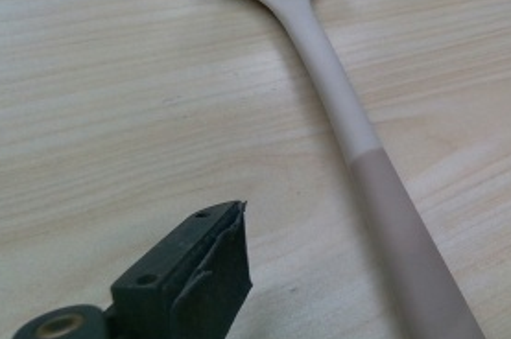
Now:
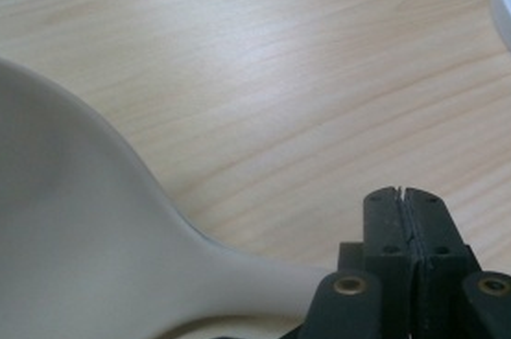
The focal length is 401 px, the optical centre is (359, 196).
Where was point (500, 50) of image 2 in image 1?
out of view
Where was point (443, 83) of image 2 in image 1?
out of view
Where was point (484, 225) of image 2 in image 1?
out of view
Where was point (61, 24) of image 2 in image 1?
out of view
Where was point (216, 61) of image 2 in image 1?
out of view
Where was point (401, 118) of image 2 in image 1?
out of view
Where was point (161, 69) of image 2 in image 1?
out of view
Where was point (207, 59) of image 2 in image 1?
out of view
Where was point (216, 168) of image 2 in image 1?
out of view
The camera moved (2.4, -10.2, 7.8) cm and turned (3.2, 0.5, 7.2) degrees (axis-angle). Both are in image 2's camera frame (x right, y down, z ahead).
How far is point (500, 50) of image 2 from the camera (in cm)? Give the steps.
In image 1: out of view, so can't triangulate
Estimated depth: about 18.9 cm
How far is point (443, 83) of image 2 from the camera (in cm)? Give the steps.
In image 1: out of view, so can't triangulate
Estimated depth: about 17.3 cm
